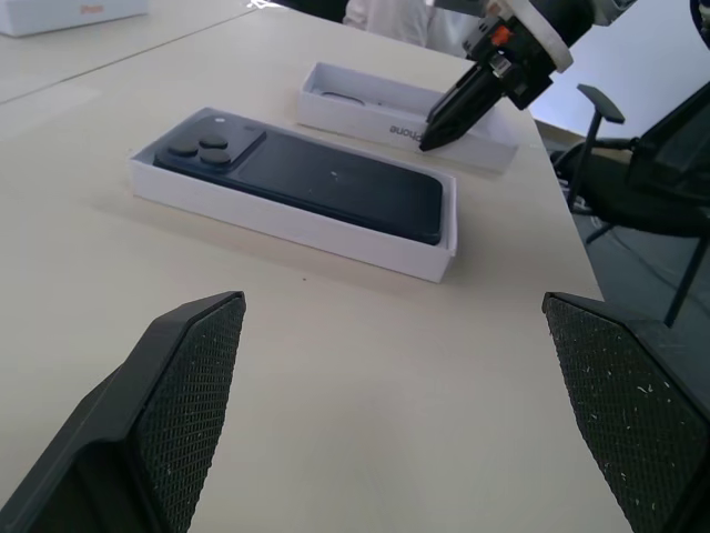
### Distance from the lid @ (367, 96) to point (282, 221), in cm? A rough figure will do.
Looks like 27 cm.

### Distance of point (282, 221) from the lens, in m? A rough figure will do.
0.23 m, roughly.

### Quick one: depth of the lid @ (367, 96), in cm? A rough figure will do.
Estimated at 44 cm.

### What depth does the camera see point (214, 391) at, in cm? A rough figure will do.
About 8 cm from the camera.

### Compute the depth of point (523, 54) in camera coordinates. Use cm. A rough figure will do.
Roughly 29 cm.

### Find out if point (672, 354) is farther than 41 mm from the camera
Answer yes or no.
yes

